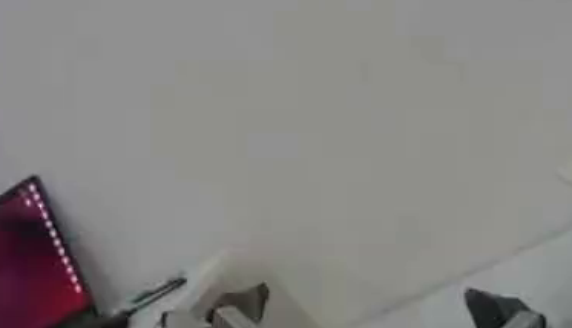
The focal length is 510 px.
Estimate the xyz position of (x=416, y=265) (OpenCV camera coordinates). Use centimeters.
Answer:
(19.4, 15.1, 73.1)

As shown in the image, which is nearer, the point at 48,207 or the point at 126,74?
the point at 126,74

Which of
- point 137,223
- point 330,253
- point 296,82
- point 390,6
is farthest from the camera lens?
point 137,223

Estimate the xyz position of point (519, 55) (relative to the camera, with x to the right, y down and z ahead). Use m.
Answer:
(0.300, -0.139, 0.623)

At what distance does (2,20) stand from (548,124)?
793 mm

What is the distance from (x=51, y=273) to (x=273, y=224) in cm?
36.1

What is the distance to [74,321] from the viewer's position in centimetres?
81.7

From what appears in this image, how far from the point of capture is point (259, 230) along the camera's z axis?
777 millimetres

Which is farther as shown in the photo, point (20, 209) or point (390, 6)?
point (20, 209)

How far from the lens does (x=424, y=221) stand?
711 mm

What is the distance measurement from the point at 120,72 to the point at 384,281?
49.6cm

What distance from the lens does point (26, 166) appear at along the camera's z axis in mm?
844

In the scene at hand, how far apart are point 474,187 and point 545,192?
9.5 cm

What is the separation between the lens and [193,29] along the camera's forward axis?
72.5 centimetres

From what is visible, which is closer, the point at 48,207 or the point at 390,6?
the point at 390,6

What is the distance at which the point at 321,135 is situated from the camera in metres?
0.717

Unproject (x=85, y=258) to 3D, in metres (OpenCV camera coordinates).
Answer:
(-0.322, 0.153, 0.858)

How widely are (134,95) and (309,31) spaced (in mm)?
278

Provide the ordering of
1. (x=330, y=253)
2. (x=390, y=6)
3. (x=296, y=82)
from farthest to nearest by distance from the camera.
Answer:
(x=330, y=253), (x=296, y=82), (x=390, y=6)

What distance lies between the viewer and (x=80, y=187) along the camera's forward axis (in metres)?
0.831

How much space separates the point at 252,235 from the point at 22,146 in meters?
0.388

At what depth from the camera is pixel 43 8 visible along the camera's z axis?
77.3 cm

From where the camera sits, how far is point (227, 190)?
0.773 metres
